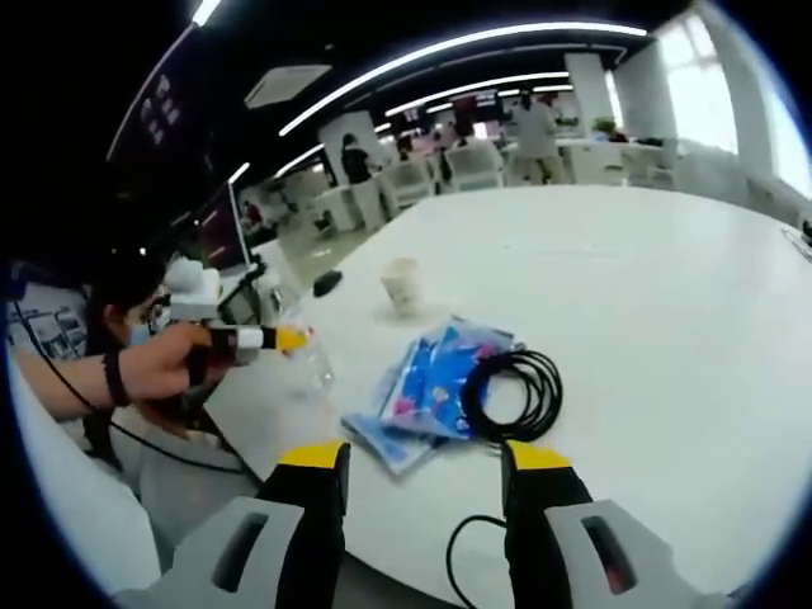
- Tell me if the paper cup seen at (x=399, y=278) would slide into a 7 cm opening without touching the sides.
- Yes
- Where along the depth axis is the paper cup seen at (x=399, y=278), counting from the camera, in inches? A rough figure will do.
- Roughly 16 in
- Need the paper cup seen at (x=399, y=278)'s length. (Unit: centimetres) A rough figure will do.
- Roughly 10 cm
